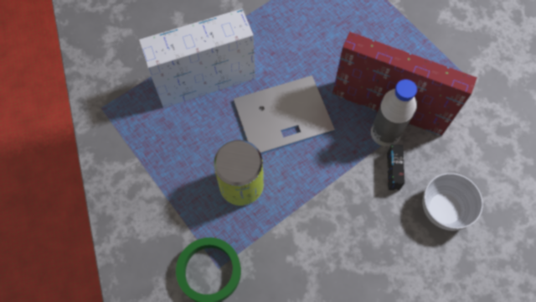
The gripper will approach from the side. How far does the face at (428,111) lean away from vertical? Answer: about 0 deg
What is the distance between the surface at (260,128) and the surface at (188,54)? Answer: about 18.5 centimeters
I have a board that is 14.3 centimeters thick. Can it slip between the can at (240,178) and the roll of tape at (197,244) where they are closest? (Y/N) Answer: N
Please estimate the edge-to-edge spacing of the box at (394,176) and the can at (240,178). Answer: about 20.8 centimeters
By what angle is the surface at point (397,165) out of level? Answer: about 1 deg
